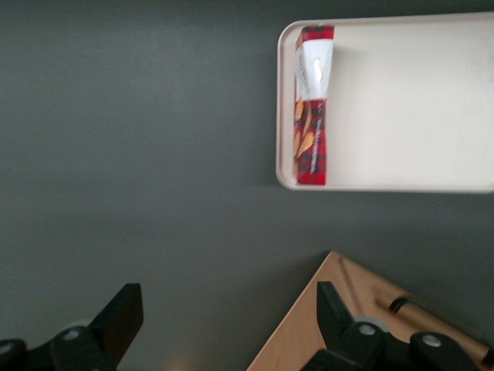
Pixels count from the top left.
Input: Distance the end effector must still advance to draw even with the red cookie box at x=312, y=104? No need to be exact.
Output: roughly 26 centimeters
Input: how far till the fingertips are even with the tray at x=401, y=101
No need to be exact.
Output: roughly 34 centimeters
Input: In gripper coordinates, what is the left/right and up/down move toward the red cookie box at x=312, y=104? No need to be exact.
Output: 10 centimeters to the right and 12 centimeters up
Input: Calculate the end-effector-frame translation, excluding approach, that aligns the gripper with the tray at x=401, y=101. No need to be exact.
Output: 26 centimeters to the right and 14 centimeters up
